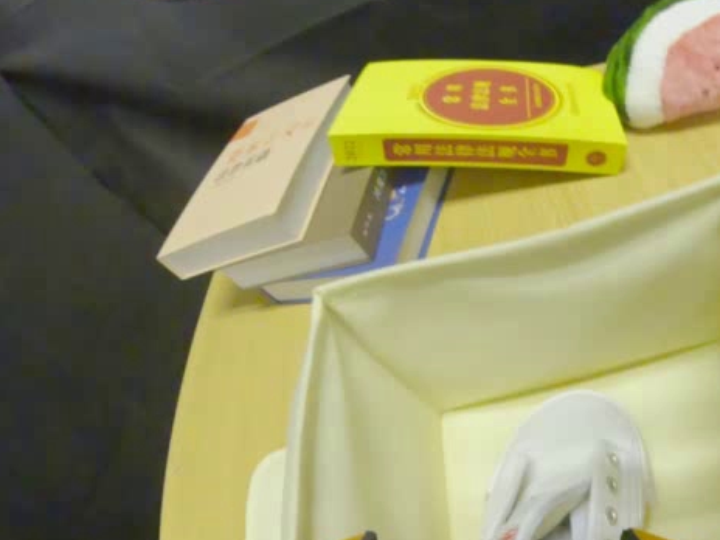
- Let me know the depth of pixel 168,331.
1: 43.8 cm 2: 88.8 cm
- 2
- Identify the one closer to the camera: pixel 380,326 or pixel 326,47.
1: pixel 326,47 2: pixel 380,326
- 2
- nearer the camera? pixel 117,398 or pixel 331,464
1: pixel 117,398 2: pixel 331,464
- 2
